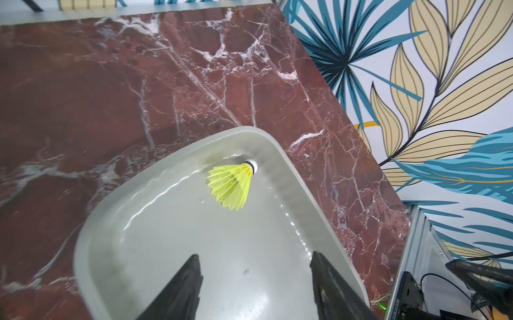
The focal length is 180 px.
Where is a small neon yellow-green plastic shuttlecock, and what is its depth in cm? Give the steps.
Location: (223, 181)
Edge pixels: (210, 174), (249, 187)
Apparent size = sqrt((249 - 210)^2 + (187 - 174)^2) = 41 px
Actual size ≈ 6.1 cm
Distance from the camera = focal length * actual size / apparent size = 180 * 6.1 / 41 = 26.8 cm
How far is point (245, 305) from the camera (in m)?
0.251
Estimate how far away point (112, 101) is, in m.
0.246
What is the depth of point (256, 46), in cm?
41.7
